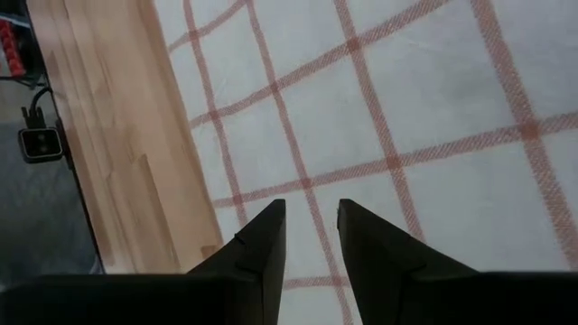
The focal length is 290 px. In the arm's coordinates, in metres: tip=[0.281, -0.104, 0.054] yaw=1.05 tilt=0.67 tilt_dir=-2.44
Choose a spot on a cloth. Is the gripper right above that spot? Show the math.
Cloth: at (390, 104)
Where the gripper would land: (376, 183)
Offset right in the picture ≈ 0.006 m
Offset up in the picture ≈ 0.042 m
Picture right, in the arm's axes = (cos(yaw), sin(yaw)) = (cos(1.05), sin(1.05)) = (0.498, 0.867)
Picture up, in the arm's axes = (-sin(yaw), cos(yaw)) = (-0.867, 0.498)
Move = offset right · picture right + offset up · picture up = 0.006 · (0.498, 0.867) + 0.042 · (-0.867, 0.498) = (-0.033, 0.026) m
Target = tip + move = (0.281, -0.104) + (-0.033, 0.026) = (0.248, -0.078) m
Distance to move = √((-0.033)² + 0.026²) = 0.042 m
Lined up (within 0.02 m)? 0.042 ≥ 0.02, so no
